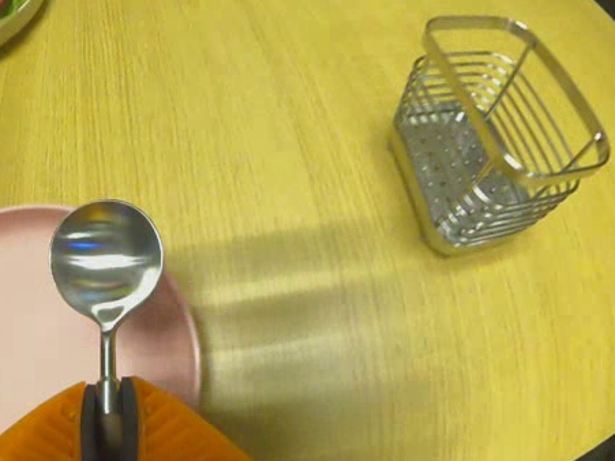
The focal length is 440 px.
Quick one: the steel spoon at [105, 261] nearer the lens than pixel [160, 188]?
[1] Yes
[2] No
-> 1
What's the camera's distance to pixel [427, 333]?
[1] 23 centimeters
[2] 15 centimeters
[3] 35 centimeters
-> 1
Checking: how far is pixel [265, 321] from my camera right now?
[1] 22 centimeters
[2] 37 centimeters
-> 1
Tell me by how much pixel [149, 213] is farther from the camera than pixel [63, 418].
[1] 14 centimeters
[2] 42 centimeters
[3] 72 centimeters
[4] 24 centimeters
-> 1
How far away does pixel [74, 18] sit from the point where this was shot?
[1] 7 centimeters
[2] 19 centimeters
[3] 12 centimeters
[4] 32 centimeters
-> 4
Give the depth of pixel [47, 21] relative to the camera.
[1] 31 centimeters
[2] 16 centimeters
[3] 9 centimeters
-> 1
